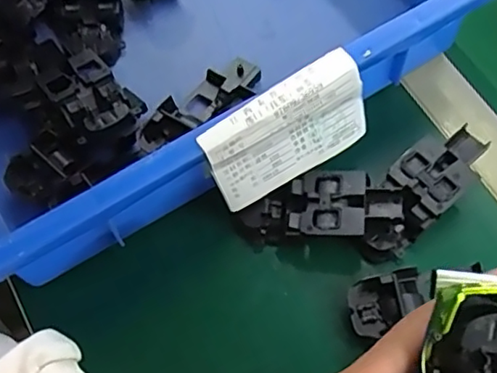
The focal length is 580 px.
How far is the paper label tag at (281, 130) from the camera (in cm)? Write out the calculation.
Edge pixels: (212, 176), (362, 86)
True span ≈ 10.4 cm
Span in the image = √((362 − 212)² + (176 − 86)²) = 175 px
Distance = focal length × true span / span in the image = 580 × 10.4 / 175 = 34.5 cm
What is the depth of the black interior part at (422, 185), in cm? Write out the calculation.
Edge pixels: (360, 251), (477, 138)
True span ≈ 10.3 cm
Span in the image = √((477 − 360)² + (251 − 138)²) = 163 px
Distance = focal length × true span / span in the image = 580 × 10.3 / 163 = 36.7 cm
